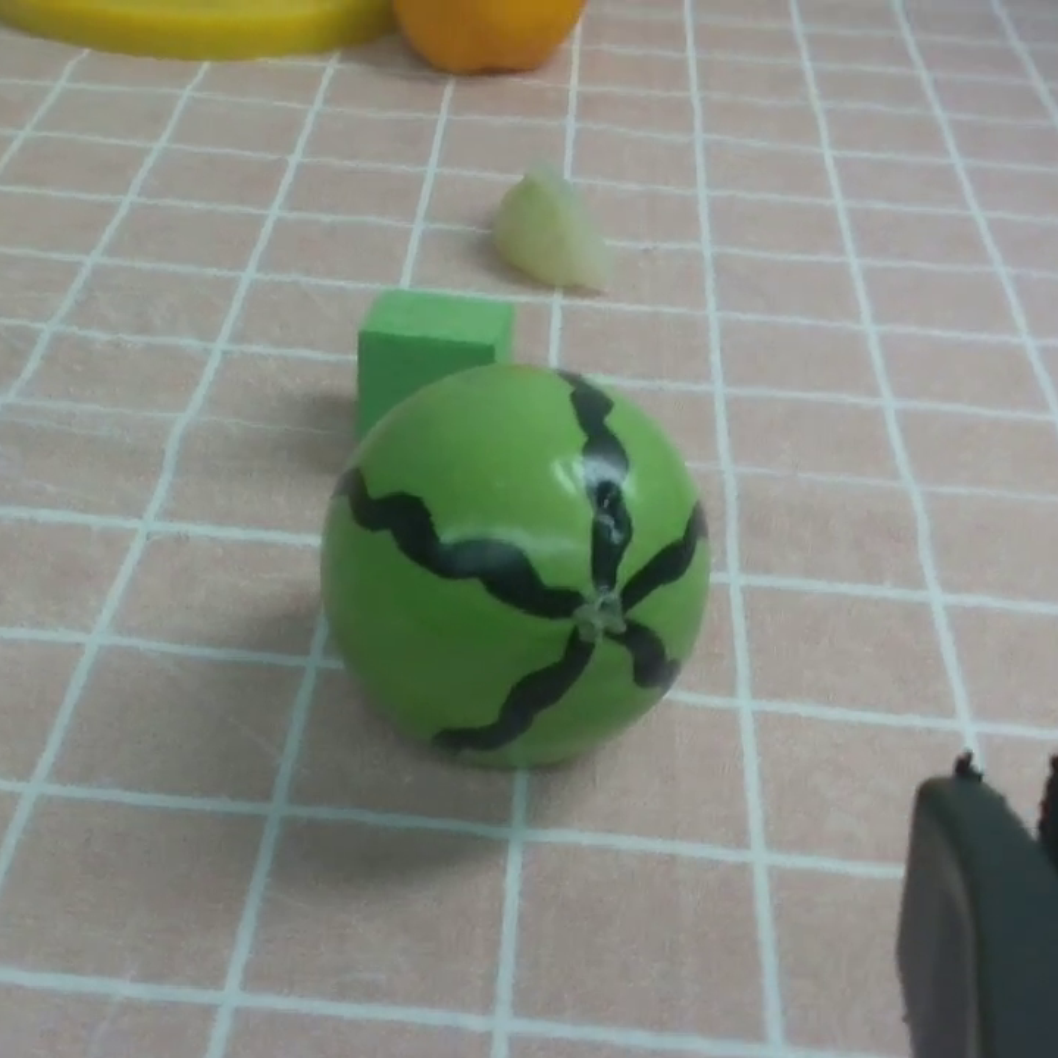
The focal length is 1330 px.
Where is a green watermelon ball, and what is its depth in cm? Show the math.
Pixel: (516, 534)
Edge pixels: (427, 741), (603, 390)
Apparent size = sqrt((603 - 427)^2 + (741 - 390)^2) = 393 px
Actual size ≈ 7.5 cm
Depth = focal length * actual size / apparent size = 1330 * 7.5 / 393 = 25.4 cm
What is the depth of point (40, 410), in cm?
36.5
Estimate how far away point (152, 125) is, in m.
0.50
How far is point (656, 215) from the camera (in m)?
0.47
